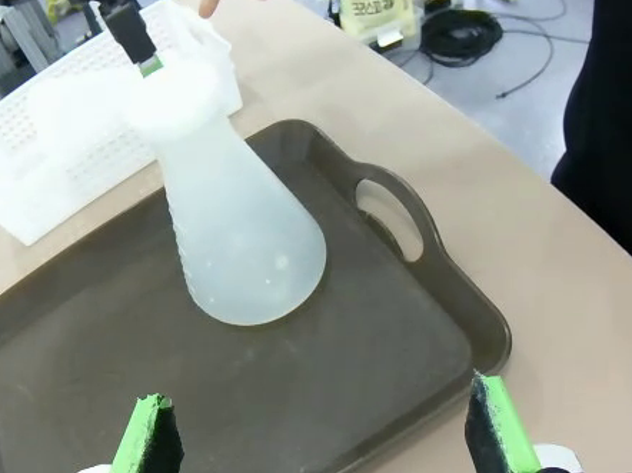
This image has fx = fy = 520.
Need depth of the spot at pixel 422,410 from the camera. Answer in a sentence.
Along the camera's viewing axis, the spot at pixel 422,410 is 30.3 centimeters out.
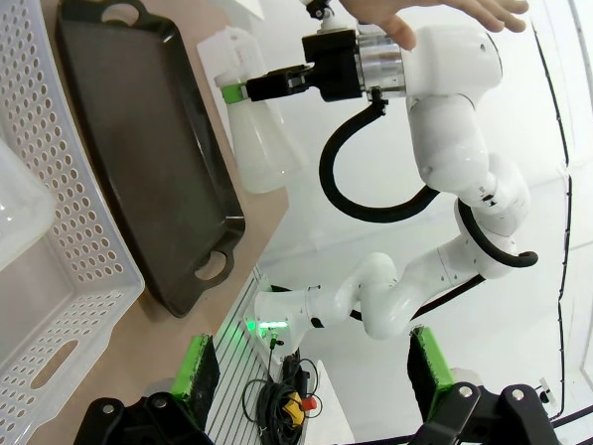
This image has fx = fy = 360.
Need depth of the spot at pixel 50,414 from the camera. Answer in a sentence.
Along the camera's viewing axis, the spot at pixel 50,414 is 14.8 centimeters out.
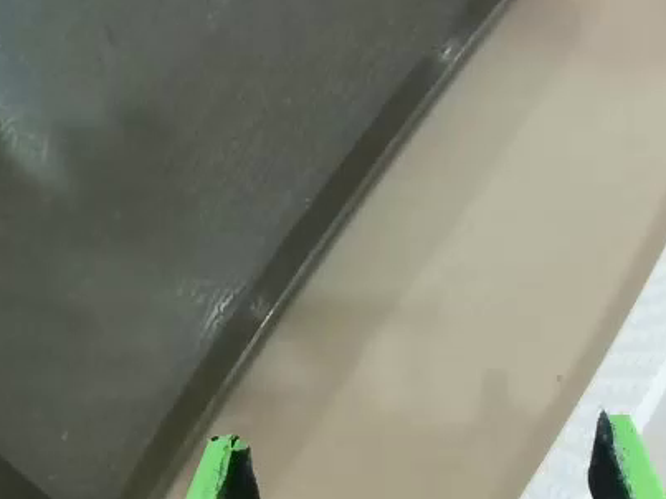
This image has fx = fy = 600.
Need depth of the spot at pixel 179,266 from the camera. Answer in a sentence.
Along the camera's viewing axis, the spot at pixel 179,266 is 24.8 centimeters out.
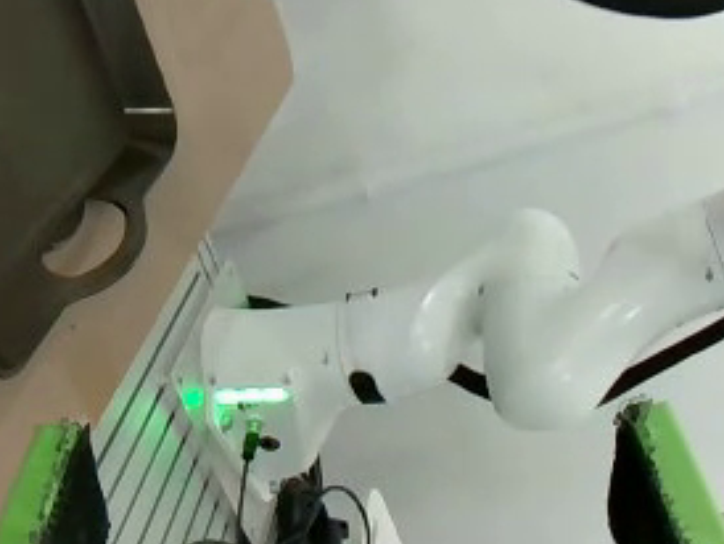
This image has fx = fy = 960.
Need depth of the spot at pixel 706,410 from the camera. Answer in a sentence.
Along the camera's viewing axis, the spot at pixel 706,410 is 198.8 centimeters out.
